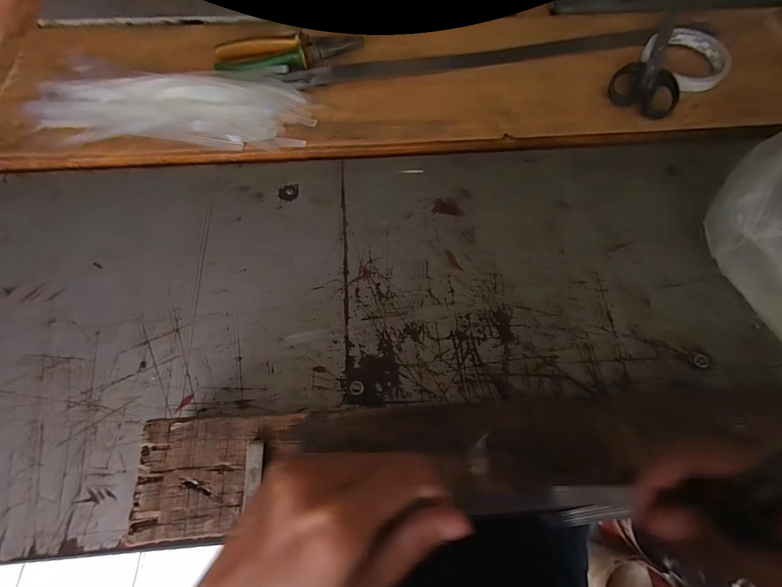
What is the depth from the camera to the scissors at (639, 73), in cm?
42.3
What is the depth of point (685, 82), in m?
0.43
